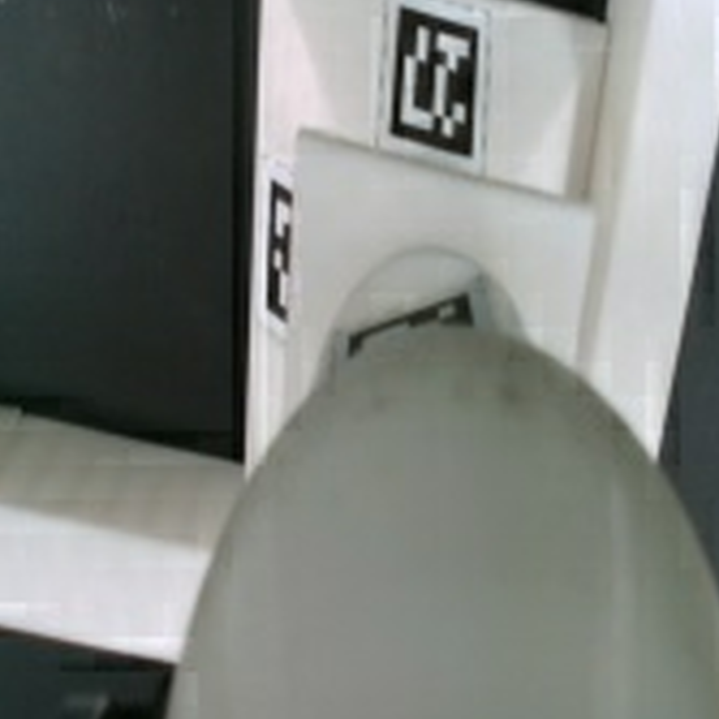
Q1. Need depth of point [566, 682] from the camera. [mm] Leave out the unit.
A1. 63

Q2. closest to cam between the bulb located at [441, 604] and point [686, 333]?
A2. bulb located at [441, 604]

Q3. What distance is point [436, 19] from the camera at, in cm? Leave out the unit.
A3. 16.3

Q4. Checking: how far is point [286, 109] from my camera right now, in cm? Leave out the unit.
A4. 16.5

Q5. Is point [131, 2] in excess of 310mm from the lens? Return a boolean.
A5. false

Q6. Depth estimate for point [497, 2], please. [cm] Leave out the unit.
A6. 16.4

